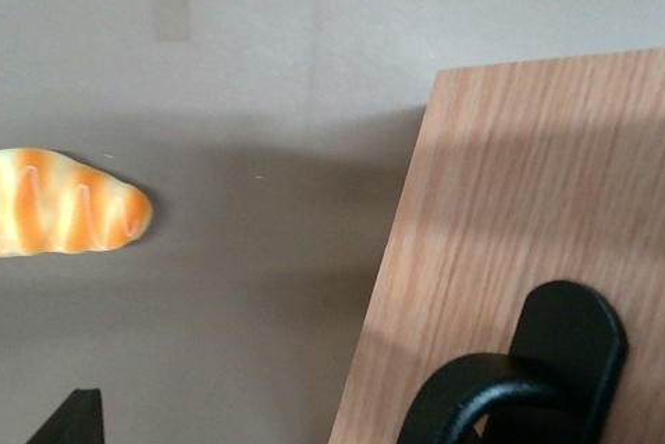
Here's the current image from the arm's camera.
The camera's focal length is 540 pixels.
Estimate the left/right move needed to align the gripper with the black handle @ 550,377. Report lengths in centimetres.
right by 7.3 cm
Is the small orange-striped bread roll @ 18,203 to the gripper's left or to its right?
left
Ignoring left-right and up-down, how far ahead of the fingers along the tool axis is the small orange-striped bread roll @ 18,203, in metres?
0.133 m
